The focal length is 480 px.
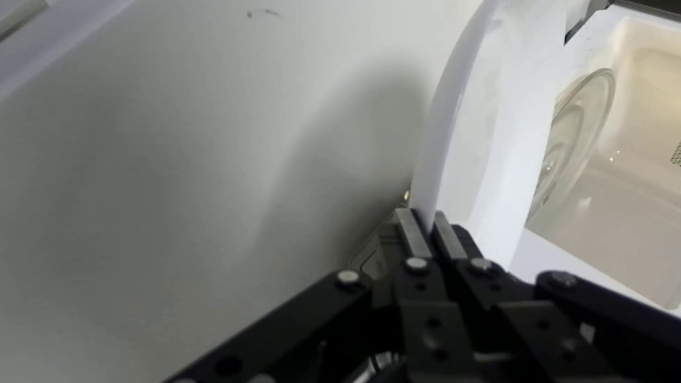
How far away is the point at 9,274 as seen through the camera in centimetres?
20.2

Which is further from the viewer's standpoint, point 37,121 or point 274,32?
point 274,32

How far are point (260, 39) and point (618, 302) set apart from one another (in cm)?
19.2

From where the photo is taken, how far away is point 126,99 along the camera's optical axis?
202 millimetres

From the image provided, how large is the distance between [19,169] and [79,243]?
0.048 metres

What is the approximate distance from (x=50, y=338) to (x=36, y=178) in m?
0.091

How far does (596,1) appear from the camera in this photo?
0.539 meters

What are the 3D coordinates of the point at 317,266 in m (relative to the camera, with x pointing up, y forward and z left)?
(-0.062, 0.396, 0.019)

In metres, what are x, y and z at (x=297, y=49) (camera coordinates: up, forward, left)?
(0.077, 0.260, 0.024)

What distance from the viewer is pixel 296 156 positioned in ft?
0.999

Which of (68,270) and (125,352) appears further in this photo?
(125,352)

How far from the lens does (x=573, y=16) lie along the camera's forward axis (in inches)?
20.93

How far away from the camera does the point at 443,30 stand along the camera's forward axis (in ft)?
1.175

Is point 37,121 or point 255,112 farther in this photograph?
point 255,112

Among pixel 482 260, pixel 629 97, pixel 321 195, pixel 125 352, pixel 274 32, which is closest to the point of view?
pixel 482 260

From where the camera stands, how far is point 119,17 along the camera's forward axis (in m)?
0.184

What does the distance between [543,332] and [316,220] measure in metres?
0.270

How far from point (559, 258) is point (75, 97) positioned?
0.353 metres

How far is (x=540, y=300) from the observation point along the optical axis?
4.66 inches

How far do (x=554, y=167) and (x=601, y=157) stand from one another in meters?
0.145

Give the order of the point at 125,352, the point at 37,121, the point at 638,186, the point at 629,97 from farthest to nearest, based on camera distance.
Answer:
the point at 638,186, the point at 629,97, the point at 125,352, the point at 37,121

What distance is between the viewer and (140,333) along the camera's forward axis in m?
0.278

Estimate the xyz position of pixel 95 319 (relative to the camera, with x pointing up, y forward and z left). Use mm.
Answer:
(-67, 248, 127)
